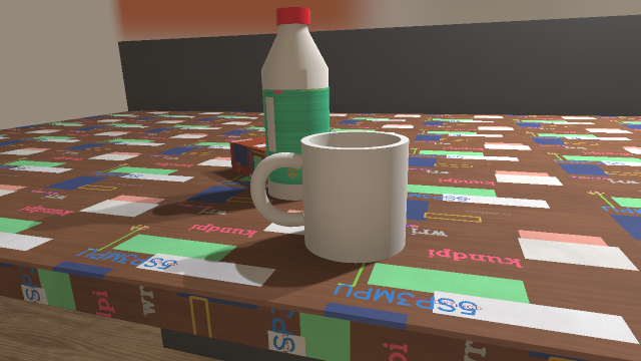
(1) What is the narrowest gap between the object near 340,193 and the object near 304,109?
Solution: 64 mm
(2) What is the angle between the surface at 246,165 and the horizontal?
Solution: 90°
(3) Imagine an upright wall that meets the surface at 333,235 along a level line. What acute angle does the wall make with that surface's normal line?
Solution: 90°
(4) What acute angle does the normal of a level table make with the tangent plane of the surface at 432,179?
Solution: 90°
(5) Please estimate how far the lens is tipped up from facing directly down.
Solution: 74°
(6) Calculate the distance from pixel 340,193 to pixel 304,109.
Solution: 133 mm
